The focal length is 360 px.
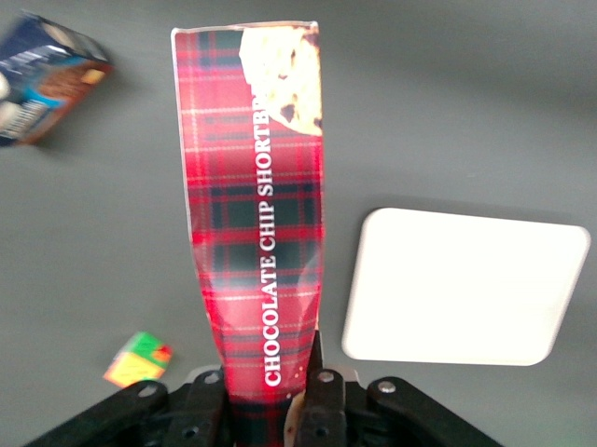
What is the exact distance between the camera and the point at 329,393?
0.11 m

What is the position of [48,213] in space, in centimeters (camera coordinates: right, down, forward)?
(-35.3, -2.1, 50.3)

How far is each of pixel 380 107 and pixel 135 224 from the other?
15.13 inches

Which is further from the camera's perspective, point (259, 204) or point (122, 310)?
point (122, 310)

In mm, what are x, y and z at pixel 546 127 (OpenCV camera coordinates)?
(362, -150, 531)

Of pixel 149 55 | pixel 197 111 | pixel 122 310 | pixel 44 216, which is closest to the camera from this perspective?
pixel 197 111

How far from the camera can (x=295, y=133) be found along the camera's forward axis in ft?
0.31

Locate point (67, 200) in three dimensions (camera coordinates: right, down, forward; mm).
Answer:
(-325, -39, 500)

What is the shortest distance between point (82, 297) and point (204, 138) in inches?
21.85

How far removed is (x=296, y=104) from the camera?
95 millimetres

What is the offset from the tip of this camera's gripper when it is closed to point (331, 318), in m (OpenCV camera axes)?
(0.062, 0.095, 0.432)

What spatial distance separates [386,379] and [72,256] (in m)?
0.55

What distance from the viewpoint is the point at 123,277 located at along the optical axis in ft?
1.77

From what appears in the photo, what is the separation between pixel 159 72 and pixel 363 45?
268 mm

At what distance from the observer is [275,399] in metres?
0.11

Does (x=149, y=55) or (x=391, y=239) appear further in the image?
(x=391, y=239)

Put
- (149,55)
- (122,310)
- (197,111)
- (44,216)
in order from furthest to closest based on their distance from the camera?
1. (122,310)
2. (44,216)
3. (149,55)
4. (197,111)

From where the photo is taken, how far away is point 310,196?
0.10m

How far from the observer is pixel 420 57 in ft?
1.60

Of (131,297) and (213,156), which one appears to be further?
(131,297)

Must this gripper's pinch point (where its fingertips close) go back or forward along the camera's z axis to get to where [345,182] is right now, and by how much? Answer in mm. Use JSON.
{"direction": "forward", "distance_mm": 366}

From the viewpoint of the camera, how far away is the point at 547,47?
0.49 metres

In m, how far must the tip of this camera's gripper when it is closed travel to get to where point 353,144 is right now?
0.40

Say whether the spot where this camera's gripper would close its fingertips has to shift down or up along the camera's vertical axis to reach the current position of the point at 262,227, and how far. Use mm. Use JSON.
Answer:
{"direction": "up", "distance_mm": 53}

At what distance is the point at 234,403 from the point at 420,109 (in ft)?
1.62

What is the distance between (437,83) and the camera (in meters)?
0.50

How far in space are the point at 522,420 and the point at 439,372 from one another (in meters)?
0.21
